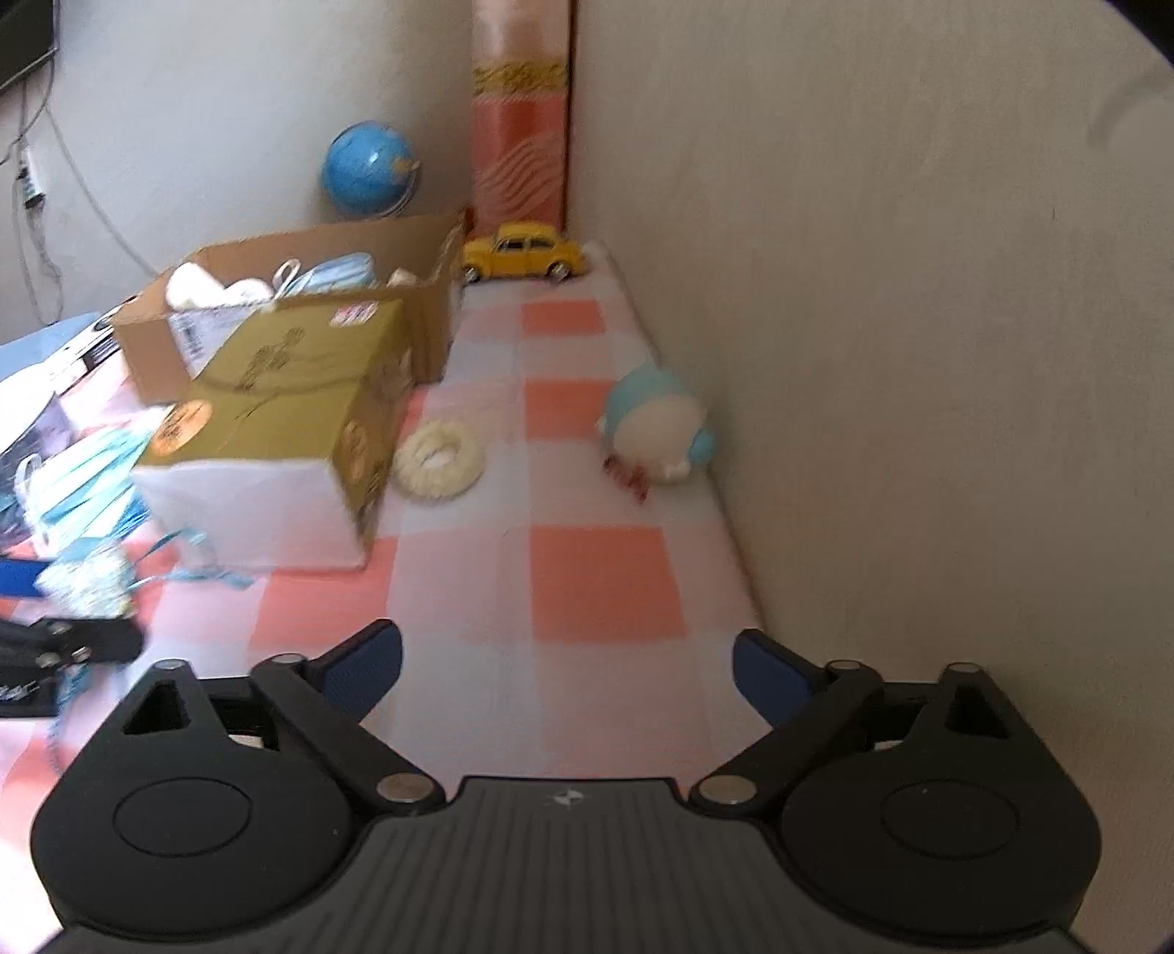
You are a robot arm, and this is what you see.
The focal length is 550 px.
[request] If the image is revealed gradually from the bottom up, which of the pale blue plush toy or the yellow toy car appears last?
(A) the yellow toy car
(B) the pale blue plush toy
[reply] A
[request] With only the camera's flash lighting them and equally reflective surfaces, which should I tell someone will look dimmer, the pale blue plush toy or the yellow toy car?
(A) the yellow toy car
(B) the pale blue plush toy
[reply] A
